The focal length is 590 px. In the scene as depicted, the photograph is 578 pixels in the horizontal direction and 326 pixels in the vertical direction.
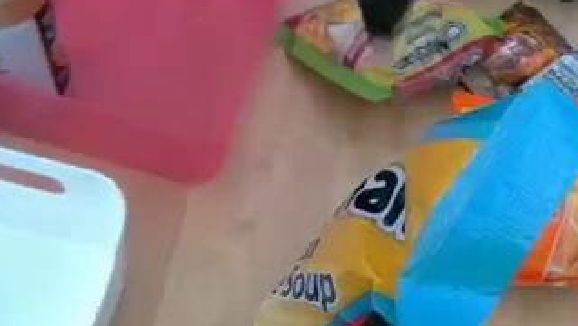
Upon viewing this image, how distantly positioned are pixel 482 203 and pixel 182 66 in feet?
1.284

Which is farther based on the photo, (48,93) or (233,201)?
(233,201)

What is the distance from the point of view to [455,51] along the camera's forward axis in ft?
1.483

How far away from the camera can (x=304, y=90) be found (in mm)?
459

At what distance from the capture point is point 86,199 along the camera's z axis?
320 millimetres

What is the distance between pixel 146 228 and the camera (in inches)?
14.98

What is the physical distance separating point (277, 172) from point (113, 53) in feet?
0.494

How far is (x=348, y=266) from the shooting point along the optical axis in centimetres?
11.0

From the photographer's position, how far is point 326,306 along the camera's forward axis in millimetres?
111

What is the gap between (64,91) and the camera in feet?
1.382

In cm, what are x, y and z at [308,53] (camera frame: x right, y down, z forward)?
(1.6, -8.2, 45.9)

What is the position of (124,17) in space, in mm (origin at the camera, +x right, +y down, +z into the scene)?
(-123, -109, 470)

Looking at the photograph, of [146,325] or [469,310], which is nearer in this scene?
[469,310]

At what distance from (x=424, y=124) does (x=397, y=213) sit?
14.27 inches

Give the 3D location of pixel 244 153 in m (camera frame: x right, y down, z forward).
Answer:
(-0.030, -0.005, 0.421)

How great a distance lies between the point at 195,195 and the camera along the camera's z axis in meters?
0.397

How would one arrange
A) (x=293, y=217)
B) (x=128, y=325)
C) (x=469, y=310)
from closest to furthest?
(x=469, y=310), (x=128, y=325), (x=293, y=217)

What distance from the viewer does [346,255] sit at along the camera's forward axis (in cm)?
11.2

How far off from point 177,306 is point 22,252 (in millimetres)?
96

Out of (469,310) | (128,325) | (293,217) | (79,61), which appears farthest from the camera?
(79,61)

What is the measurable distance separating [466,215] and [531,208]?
0.010 meters

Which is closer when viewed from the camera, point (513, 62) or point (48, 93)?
point (48, 93)

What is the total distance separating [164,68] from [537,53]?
0.301 meters
